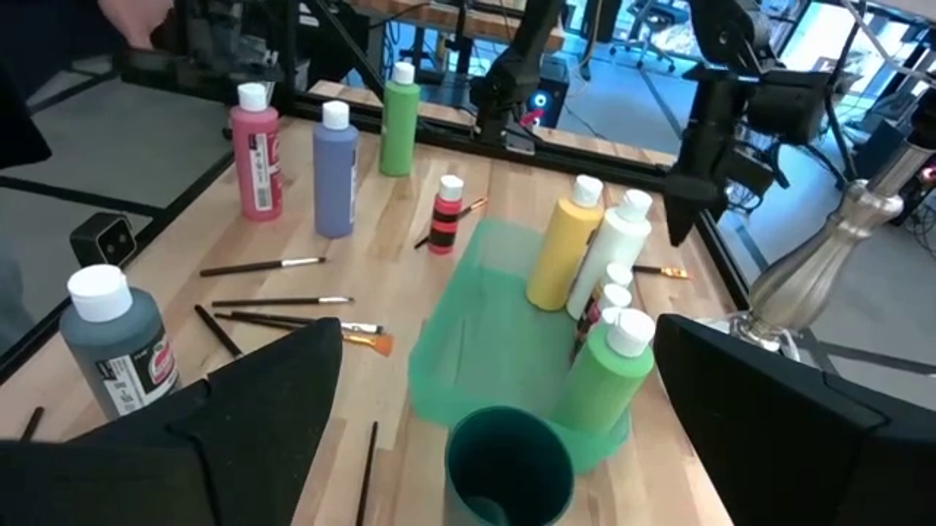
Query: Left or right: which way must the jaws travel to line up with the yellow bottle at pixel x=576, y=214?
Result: From what I can see, right.
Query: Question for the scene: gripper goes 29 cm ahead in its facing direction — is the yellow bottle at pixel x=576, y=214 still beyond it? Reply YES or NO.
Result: YES
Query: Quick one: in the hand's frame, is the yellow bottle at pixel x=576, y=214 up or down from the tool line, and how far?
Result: Go 6.9 cm down.
